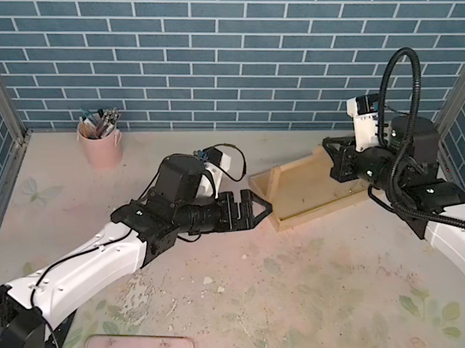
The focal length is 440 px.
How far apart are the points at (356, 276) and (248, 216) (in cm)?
39.2
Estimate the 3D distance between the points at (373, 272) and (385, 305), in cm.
7.5
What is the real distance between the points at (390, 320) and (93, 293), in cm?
64.6
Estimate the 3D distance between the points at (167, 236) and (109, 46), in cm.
61.9
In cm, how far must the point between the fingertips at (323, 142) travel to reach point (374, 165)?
14.3
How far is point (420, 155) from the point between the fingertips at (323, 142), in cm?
22.6
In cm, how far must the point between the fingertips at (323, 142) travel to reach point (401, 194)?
22.7
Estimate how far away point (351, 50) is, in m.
1.066
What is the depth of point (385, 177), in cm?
68.6
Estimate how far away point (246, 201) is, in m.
0.712
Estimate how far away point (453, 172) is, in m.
1.211
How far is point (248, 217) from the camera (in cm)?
70.9
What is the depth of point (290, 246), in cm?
100.6
